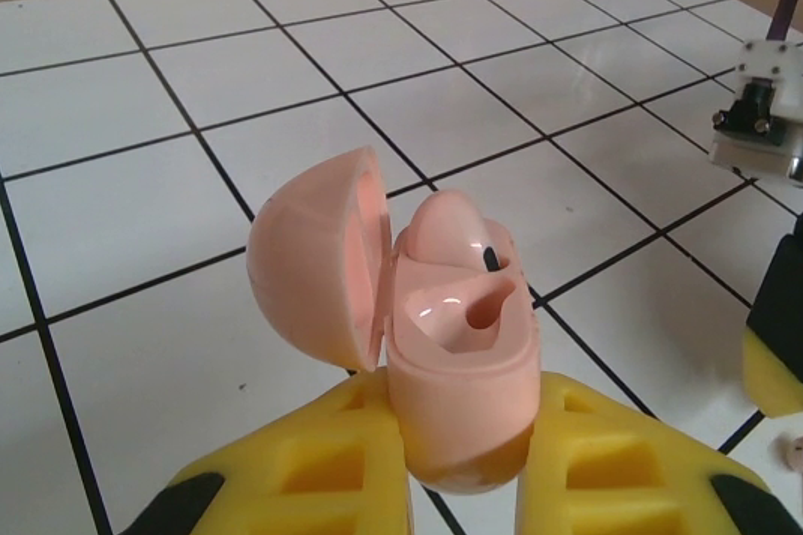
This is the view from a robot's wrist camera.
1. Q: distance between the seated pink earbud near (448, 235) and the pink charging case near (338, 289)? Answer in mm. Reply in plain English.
Taking depth into account, the seated pink earbud near (448, 235) and the pink charging case near (338, 289) are 20 millimeters apart.
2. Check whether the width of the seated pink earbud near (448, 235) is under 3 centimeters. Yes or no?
yes
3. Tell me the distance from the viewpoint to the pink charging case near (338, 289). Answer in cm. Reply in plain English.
The pink charging case near (338, 289) sits 8 centimeters from the camera.
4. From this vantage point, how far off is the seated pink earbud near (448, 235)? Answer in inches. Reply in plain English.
The seated pink earbud near (448, 235) appears at a camera distance of 4 inches.
